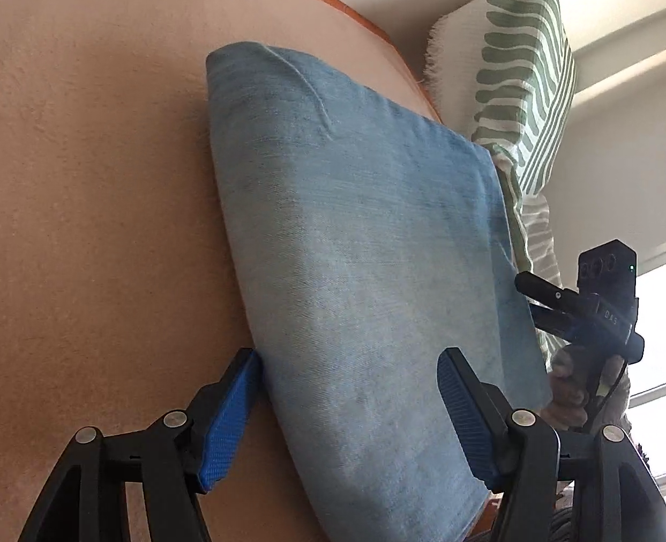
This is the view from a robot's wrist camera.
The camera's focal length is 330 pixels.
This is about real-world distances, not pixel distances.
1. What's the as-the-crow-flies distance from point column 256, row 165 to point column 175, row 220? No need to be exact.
4 cm
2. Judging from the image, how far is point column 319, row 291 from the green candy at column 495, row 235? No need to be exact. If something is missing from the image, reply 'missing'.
missing
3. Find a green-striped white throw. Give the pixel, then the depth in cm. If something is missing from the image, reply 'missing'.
column 522, row 88, 44 cm
